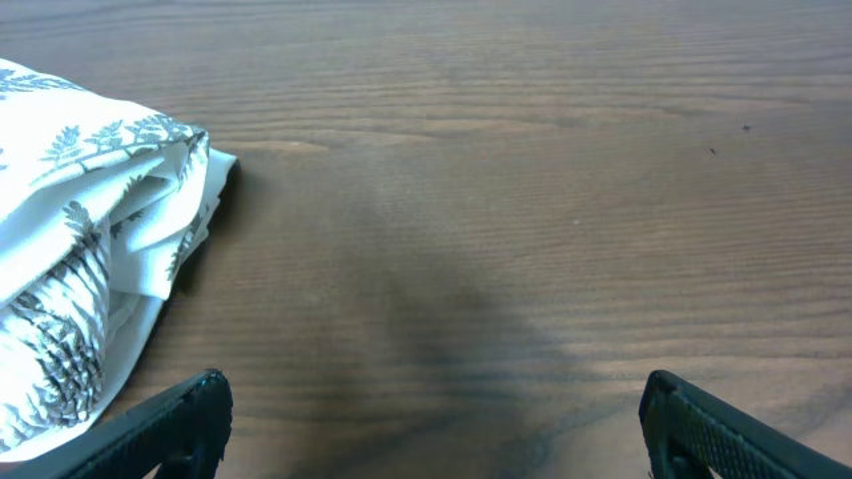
Prompt: Which way, and how far, should the hand shift sideways to be centered on the leaf-print cloth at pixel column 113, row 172? Report lengths in cm. Answer in a sentence.
Response: I need to move sideways to line up with the leaf-print cloth, and the move is 11.8 centimetres to the left.

Prompt: what's the forward distance to the leaf-print cloth from the fingertips along the gripper's pointing direction
Report lengths in cm. Answer in a sentence.
Response: Projected onto the approach axis, the distance from the fingertips to the leaf-print cloth comes to 8.4 centimetres.

